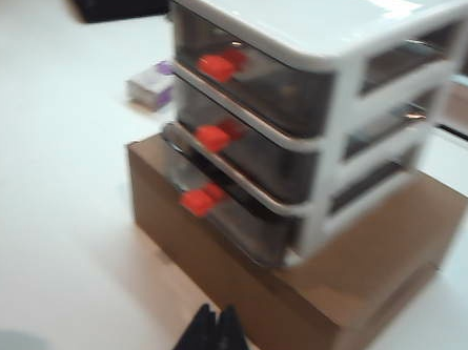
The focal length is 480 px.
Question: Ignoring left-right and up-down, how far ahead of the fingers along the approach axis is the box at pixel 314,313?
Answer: 13.3 cm.

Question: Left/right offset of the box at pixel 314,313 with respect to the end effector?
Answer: 3.7 cm right, more or less.

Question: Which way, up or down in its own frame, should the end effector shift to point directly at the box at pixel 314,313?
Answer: Shift down.

